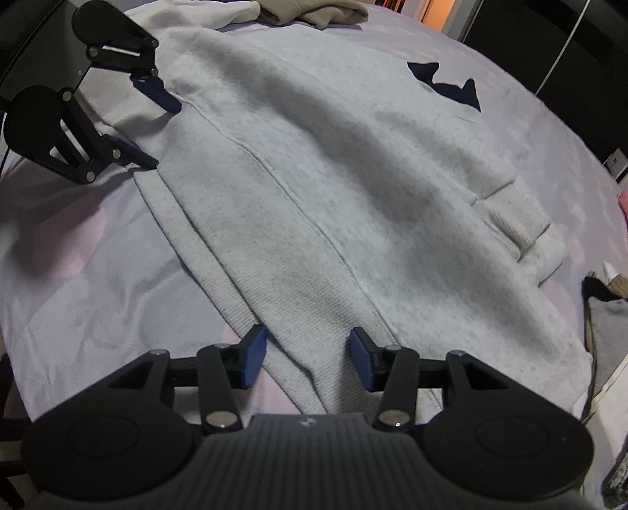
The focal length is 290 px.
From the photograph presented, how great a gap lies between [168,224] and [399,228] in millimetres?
136

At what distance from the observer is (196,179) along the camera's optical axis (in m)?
0.17

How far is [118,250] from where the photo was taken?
0.14m

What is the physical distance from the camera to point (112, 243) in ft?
0.48

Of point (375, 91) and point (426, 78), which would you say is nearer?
point (375, 91)

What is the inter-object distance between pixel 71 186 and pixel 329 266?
20.4 centimetres

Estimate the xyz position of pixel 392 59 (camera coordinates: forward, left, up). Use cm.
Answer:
(33.7, -11.9, 30.1)

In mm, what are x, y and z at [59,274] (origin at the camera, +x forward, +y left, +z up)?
(131, 156, -5)

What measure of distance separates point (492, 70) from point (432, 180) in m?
1.10

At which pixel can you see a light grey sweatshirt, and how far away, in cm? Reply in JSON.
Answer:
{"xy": [334, 188], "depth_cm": 17.7}

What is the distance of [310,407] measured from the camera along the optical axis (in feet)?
0.39

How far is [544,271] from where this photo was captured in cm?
20.3

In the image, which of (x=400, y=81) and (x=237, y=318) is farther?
(x=400, y=81)

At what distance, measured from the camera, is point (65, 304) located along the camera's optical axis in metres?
0.12

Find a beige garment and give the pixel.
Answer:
(314, 10)

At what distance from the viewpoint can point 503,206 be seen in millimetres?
189

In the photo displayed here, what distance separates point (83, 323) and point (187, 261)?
0.238 feet

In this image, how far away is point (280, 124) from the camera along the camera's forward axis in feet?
0.64

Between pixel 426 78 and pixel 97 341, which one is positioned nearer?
pixel 97 341

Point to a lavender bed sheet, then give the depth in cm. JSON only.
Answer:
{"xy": [79, 274], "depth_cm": 13.5}
